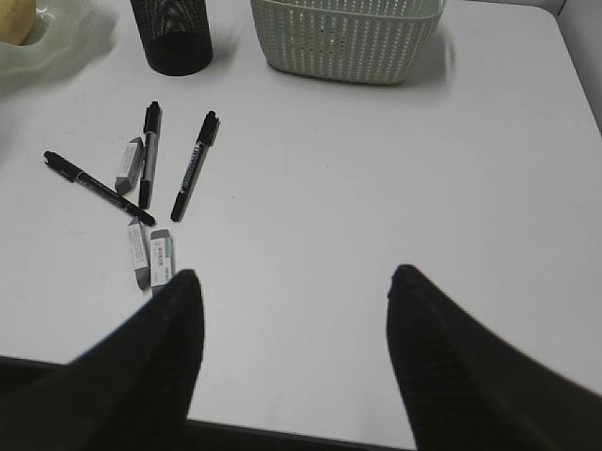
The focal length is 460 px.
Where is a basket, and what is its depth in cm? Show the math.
Pixel: (358, 41)
Edge pixels: (260, 41), (428, 41)
Size in pixels = 428 - 260 = 168 px
Actual size ~ 17.2 cm
Distance = focal length * actual size / size in pixels = 460 * 17.2 / 168 = 47.1 cm
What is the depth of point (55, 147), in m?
0.437
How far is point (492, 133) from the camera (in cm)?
45.9
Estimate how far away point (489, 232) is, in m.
0.388
